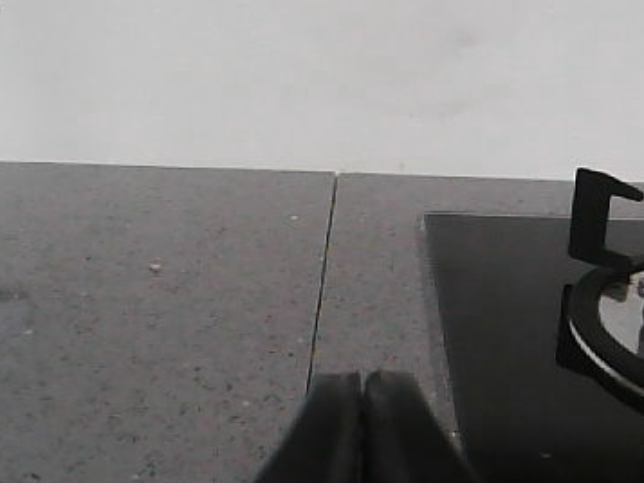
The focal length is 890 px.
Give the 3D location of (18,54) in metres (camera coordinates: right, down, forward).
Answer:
(-0.214, -0.133, 0.647)

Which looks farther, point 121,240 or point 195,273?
point 121,240

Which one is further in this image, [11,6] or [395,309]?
[11,6]

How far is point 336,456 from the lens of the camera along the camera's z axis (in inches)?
3.68

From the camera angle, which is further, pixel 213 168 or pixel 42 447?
pixel 213 168

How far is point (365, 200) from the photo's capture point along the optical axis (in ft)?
1.966

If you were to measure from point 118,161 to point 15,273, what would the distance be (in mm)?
202

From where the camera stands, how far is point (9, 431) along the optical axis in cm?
34.2

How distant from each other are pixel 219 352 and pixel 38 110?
1.101 feet

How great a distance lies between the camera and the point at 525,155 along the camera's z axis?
2.140 feet

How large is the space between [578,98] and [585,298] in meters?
0.251

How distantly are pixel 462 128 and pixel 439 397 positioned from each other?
1.046ft

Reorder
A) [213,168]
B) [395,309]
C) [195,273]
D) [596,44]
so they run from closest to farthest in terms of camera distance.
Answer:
1. [395,309]
2. [195,273]
3. [596,44]
4. [213,168]

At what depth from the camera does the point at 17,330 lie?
16.53 inches

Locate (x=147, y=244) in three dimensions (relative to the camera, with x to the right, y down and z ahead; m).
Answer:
(-0.100, 0.001, 0.523)

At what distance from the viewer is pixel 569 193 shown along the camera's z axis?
0.624 m

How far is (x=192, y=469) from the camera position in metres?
0.324

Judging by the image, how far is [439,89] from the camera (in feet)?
2.091

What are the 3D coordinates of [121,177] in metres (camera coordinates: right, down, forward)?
(-0.139, -0.046, 0.634)

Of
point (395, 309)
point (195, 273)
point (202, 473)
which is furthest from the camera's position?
point (195, 273)

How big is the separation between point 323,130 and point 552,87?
168mm

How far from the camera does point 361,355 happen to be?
40.3 cm

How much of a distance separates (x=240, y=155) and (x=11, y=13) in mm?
186
